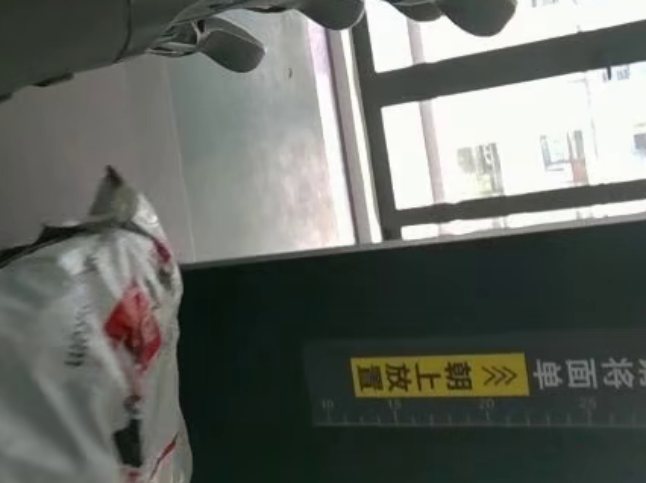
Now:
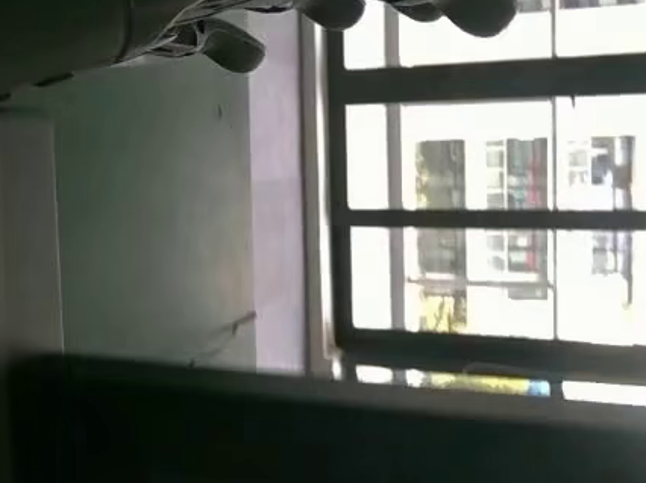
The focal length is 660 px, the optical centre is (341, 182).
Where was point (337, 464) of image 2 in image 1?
[478, 296]
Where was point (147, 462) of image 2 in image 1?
[291, 335]
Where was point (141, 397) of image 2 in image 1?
[278, 274]
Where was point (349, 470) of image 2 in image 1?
[491, 300]
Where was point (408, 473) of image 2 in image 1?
[549, 291]
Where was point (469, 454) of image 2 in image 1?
[607, 261]
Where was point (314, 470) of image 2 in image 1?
[456, 307]
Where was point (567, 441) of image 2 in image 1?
out of view
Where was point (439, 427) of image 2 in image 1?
[574, 241]
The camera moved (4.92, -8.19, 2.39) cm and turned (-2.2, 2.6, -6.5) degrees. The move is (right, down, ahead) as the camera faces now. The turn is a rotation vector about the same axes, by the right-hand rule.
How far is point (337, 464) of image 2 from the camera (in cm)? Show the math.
Same point in image 1: (478, 296)
Lens distortion: small
Without the rotation = (478, 296) rotated by (2.2, -2.6, 6.5) degrees = (434, 282)
Parallax in y = 282 − 464 = -182 px
Pixels from centre = 282 − 182 = 100 px
Depth = (focal length × move down − pixels from centre × move ahead) ÷ parallax = (660 × (-8.19) − 100 × 2.39) ÷ (-182) = (-5405.4 − 239) ÷ (-182) = -5644.4 ÷ (-182) = 31.0 cm
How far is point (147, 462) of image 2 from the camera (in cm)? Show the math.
Same point in image 1: (291, 335)
Lens distortion: small
Without the rotation = (291, 335) rotated by (2.2, -2.6, 6.5) degrees = (246, 301)
Parallax in y = 301 − 462 = -161 px
Pixels from centre = 301 − 182 = 119 px
Depth = (focal length × move down − pixels from centre × move ahead) ÷ parallax = (660 × (-8.19) − 119 × 2.39) ÷ (-161) = (-5405.4 − 284.41) ÷ (-161) = -5689.81 ÷ (-161) = 35.3 cm
